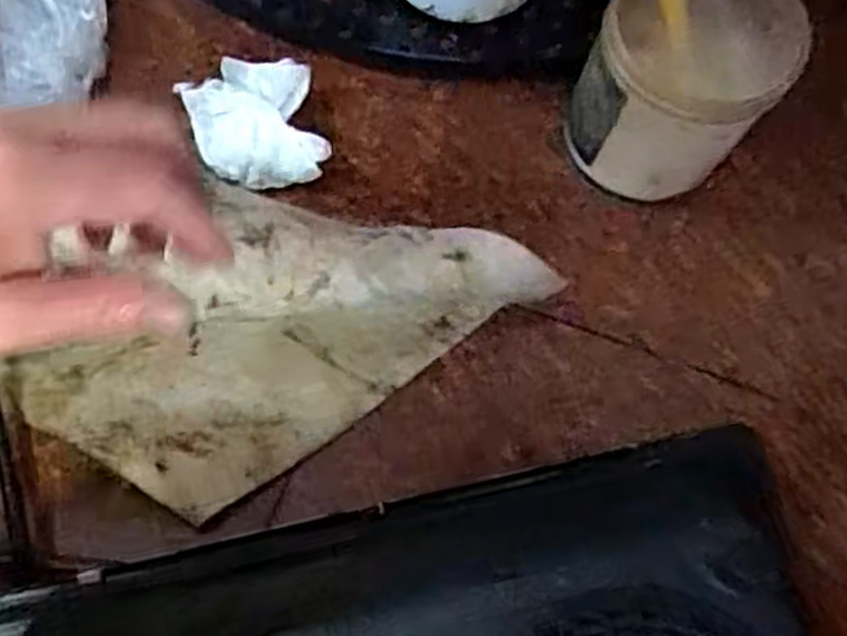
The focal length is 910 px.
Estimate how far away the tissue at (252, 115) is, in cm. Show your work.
Endpoints: (194, 141), (329, 141)
True size ≈ 6.8 cm
Apparent size = 329 − 194 = 135 px
Depth = focal length × true size ÷ apparent size = 910 × 6.8 ÷ 135 = 45.8 cm
